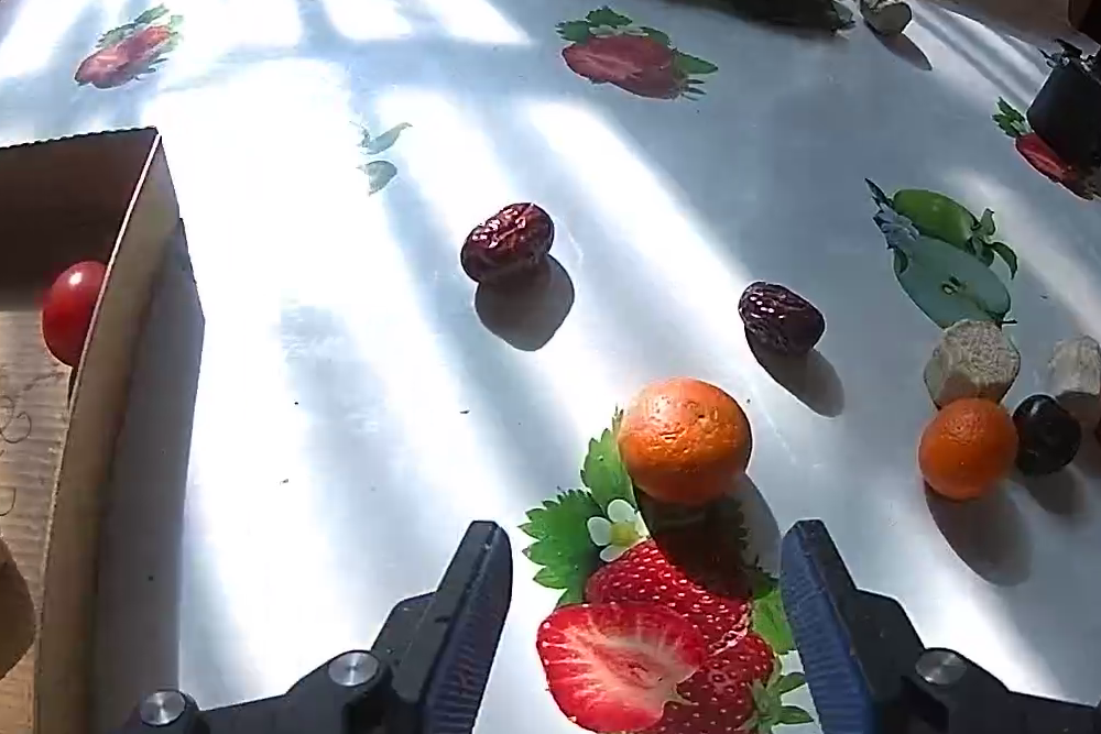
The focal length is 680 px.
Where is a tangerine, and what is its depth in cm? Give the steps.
Pixel: (684, 436)
Edge pixels: (618, 428), (748, 454)
Size in pixels = sqrt((748 - 618)^2 + (454 - 428)^2) = 133 px
Physical size: about 3.2 cm
Distance from the camera = focal length * physical size / size in pixels = 680 * 3.2 / 133 = 16.4 cm
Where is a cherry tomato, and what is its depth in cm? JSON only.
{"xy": [73, 297], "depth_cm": 13.8}
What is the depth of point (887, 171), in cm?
29.0
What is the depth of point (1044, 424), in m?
0.196
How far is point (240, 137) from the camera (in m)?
0.223
